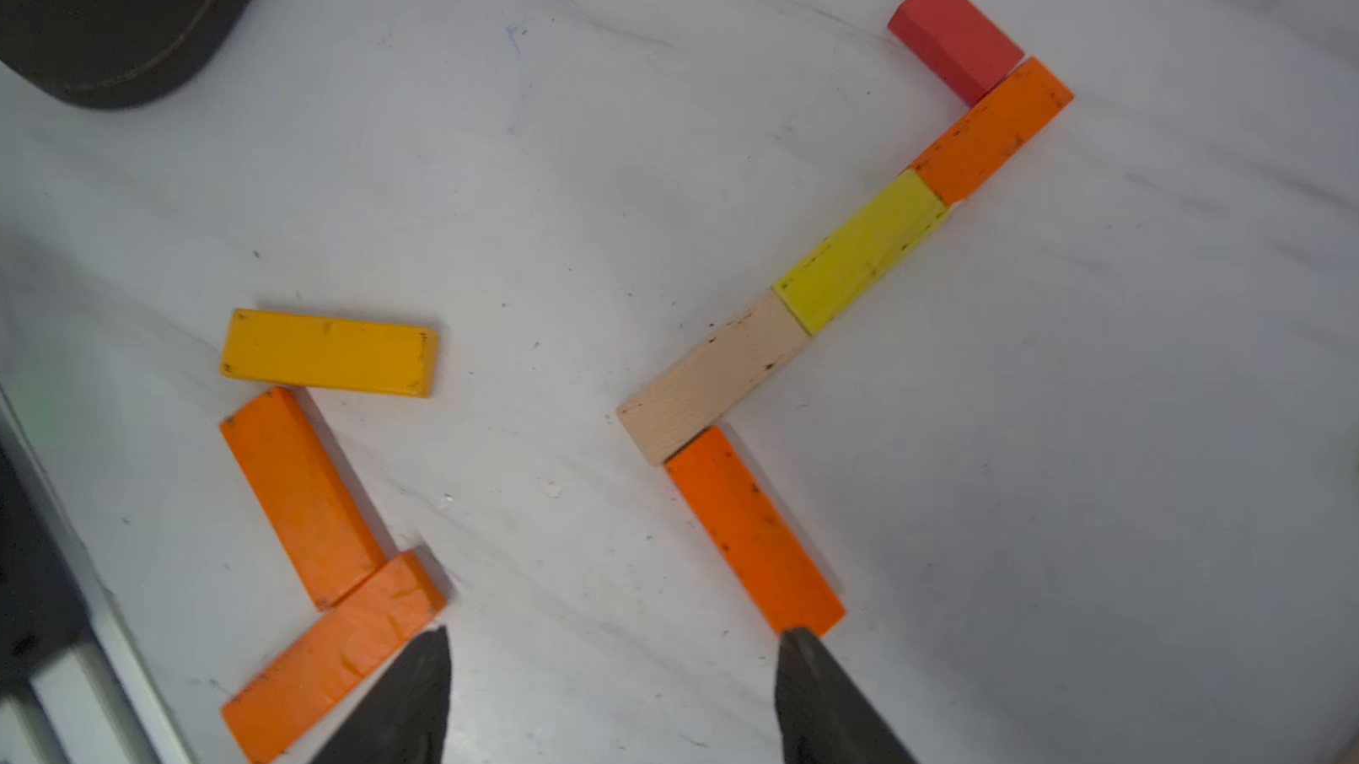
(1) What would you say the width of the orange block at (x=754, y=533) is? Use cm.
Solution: That'd be about 3.0 centimetres.
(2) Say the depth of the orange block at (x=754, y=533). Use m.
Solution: Maybe 0.238 metres.
